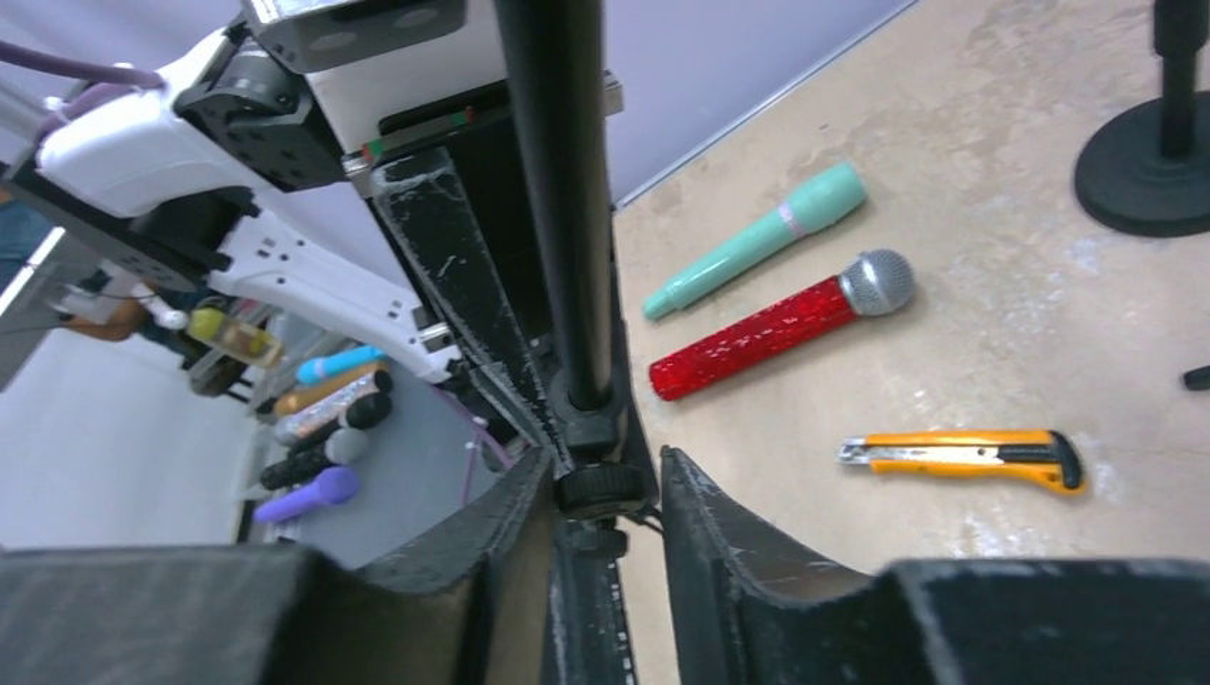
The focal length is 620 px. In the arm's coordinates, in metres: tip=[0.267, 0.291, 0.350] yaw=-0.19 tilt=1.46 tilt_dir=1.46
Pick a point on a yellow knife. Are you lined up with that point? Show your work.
Yellow knife: at (1030, 455)
Going straight down, the gripper lands at: (608, 460)
Gap right in the picture ≈ 0.091 m
Gap up in the picture ≈ 0.099 m
Picture right, in the arm's axes = (cos(yaw), sin(yaw)) = (cos(-0.19), sin(-0.19)) = (0.982, -0.189)
Picture up, in the arm's axes = (-sin(yaw), cos(yaw)) = (0.189, 0.982)
Move = gap right * picture right + gap up * picture up = 0.091 * (0.982, -0.189) + 0.099 * (0.189, 0.982) = (0.108, 0.080) m
Goal = tip + move = (0.267, 0.291) + (0.108, 0.080) = (0.375, 0.371) m
Distance to move = sqrt(0.108^2 + 0.080^2) = 0.134 m
Lined up (within 0.02 m)? 0.134 >= 0.02, so no
